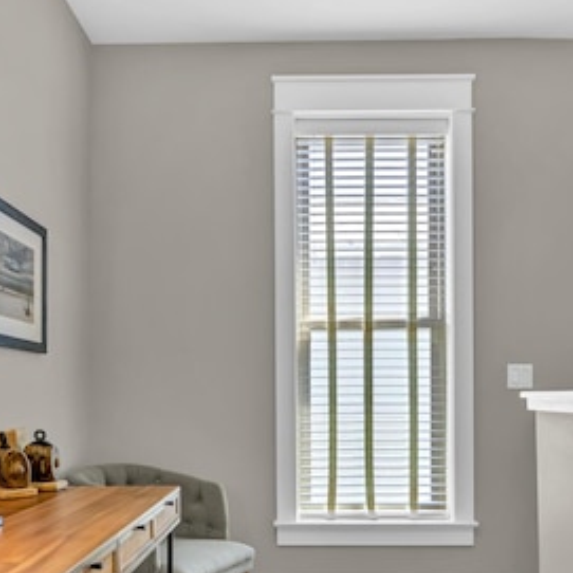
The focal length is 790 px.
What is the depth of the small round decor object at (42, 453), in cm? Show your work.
Edges: (36, 429), (49, 482)
Physical span ≈ 17.8 cm
Span in pixels = √((49 - 36)² + (482 - 429)²) = 55 px
Depth = focal length · physical span / span in pixels = 790 · 17.8 / 55 = 255.7 cm
